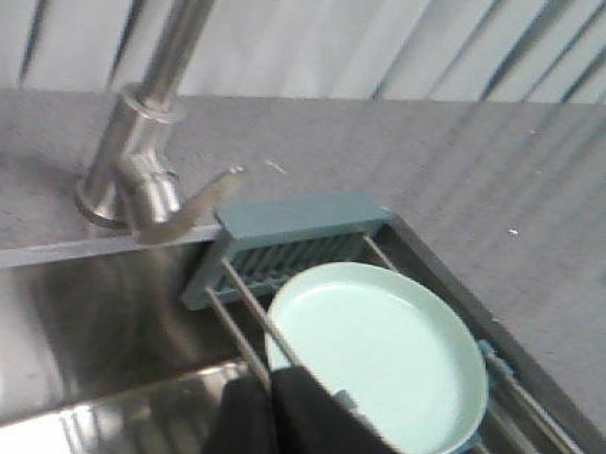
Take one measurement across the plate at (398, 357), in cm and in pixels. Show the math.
Real span ≈ 17.9 cm
Opposite edges: (302, 272), (476, 426)
Apparent span = √((476 − 302)² + (426 − 272)²) = 232 px
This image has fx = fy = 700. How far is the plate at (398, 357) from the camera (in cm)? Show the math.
Distance from the camera = focal length × real span / apparent span = 700 × 17.9 / 232 = 54.0 cm
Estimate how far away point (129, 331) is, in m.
0.576
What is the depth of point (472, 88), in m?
0.978
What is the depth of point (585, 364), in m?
0.587
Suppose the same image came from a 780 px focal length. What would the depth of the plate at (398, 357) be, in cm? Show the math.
Distance from the camera = focal length × real span / apparent span = 780 × 17.9 / 232 = 60.2 cm
